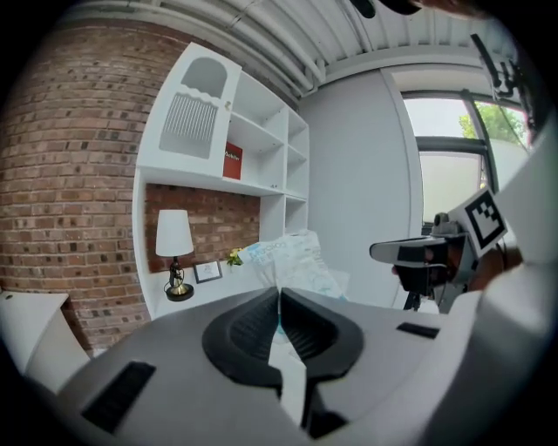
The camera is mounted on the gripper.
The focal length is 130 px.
1. what depth is the surface at column 234, row 169 at
0.718 m
2. what depth is the surface at column 247, row 173 at
0.859 m
3. what depth is the surface at column 253, row 213 at
1.015 m
4. what depth is the surface at column 311, row 296 at
0.086 m
5. what depth is the surface at column 300, row 179 at
1.048 m
